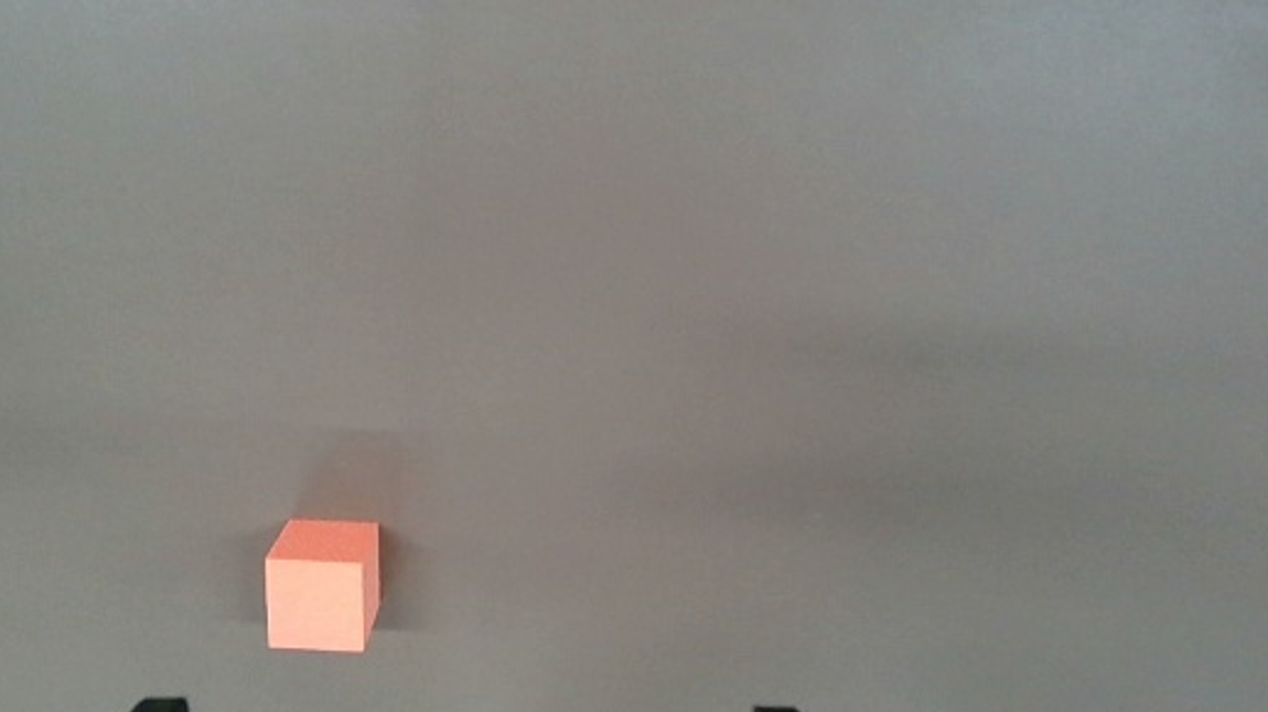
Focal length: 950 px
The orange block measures 7.0 centimeters across.
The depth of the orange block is 58.5 centimeters.
